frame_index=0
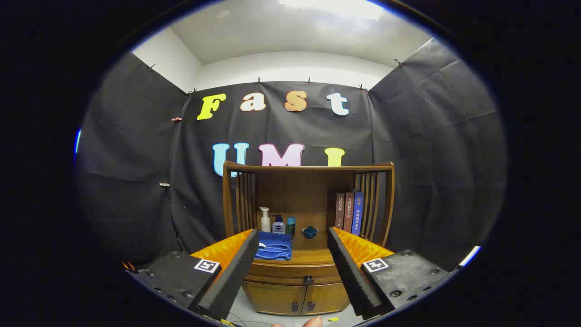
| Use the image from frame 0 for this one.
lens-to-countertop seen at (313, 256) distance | 0.476 meters. |
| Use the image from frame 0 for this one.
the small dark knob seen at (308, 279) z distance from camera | 0.369 meters. |
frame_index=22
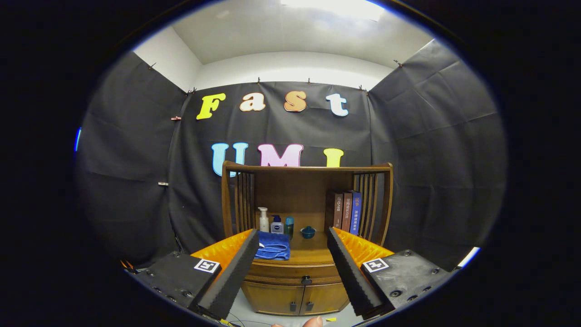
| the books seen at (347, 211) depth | 0.597 meters. |
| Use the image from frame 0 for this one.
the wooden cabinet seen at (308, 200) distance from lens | 0.768 meters. |
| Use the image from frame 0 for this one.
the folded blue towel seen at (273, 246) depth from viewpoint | 0.477 meters. |
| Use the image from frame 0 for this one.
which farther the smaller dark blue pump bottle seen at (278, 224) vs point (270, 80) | Point (270, 80). |
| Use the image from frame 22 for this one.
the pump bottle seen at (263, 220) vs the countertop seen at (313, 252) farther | The pump bottle. |
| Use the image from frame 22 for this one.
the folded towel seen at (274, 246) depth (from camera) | 0.481 meters. |
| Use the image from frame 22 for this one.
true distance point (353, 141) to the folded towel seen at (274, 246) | 1.045 meters. |
